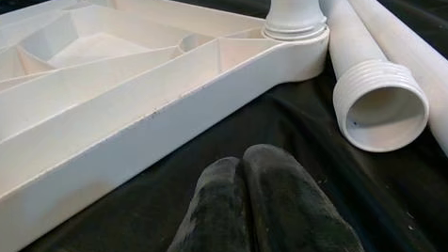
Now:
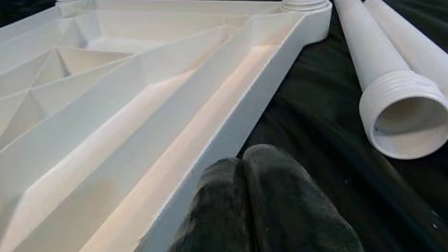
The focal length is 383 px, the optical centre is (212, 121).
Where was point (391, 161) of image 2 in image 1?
[364, 154]
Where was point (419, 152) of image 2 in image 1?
[394, 144]
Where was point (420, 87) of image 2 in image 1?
[394, 77]
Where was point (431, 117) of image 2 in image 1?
[406, 107]
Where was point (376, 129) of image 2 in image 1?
[353, 121]
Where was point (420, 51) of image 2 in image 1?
[396, 38]
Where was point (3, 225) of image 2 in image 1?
out of view
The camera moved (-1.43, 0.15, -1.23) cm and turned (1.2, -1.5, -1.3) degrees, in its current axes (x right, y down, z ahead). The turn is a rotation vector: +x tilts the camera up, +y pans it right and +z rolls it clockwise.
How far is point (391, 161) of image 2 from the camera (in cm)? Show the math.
In image 1: (364, 154)
Lens distortion: small
Without the rotation = (364, 154) rotated by (-1.2, 1.5, 1.3) degrees = (375, 166)
Shift in x = 375 - 391 = -16 px
Pixels from centre = 375 - 212 = 163 px
Depth = (focal length * move right - pixels from centre * move ahead) / shift = (383 * (-1.43) - 163 * (-1.23)) / (-16) = (-547.69 - (-200.49)) / (-16) = -347.2 / (-16) = 21.7 cm
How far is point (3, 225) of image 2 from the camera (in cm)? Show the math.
In image 1: out of view, so can't triangulate
Depth: about 21.4 cm
